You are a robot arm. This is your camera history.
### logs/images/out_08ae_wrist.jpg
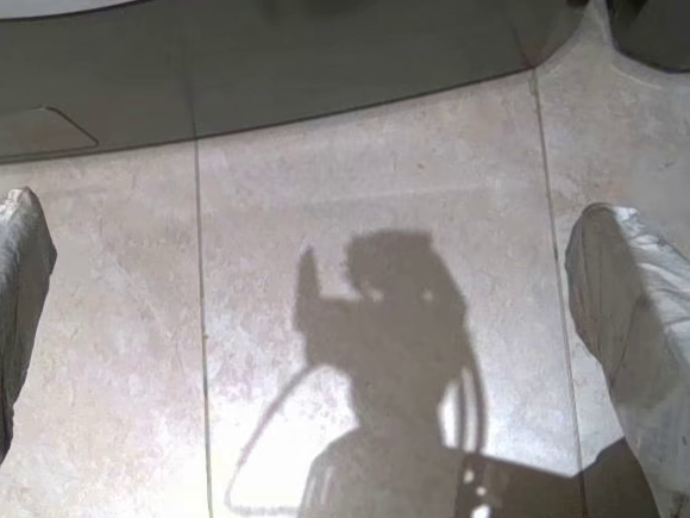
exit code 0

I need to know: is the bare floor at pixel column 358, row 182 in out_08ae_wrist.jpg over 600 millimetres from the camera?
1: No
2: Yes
2
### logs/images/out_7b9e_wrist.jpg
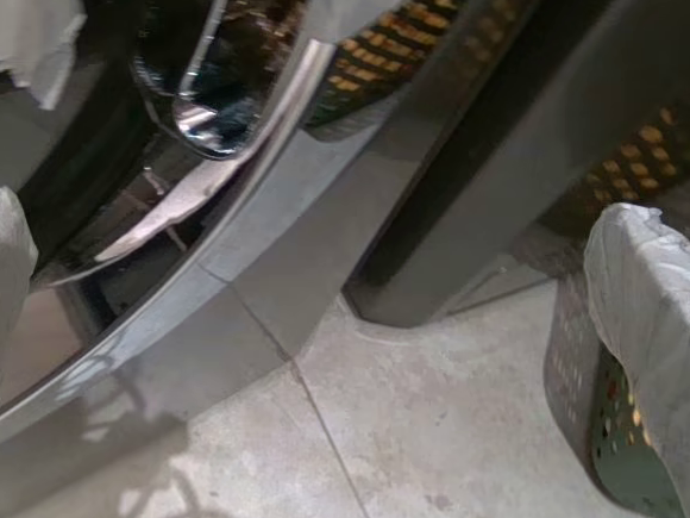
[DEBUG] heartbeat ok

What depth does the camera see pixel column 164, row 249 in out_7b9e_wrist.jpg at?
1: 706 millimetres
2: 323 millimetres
2
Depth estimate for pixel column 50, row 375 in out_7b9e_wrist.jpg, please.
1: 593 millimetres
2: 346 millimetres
2
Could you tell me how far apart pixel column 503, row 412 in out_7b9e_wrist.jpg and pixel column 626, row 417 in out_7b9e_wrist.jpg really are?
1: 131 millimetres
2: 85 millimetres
1
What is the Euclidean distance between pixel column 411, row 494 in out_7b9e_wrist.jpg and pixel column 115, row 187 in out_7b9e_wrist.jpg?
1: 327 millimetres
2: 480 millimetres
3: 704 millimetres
2
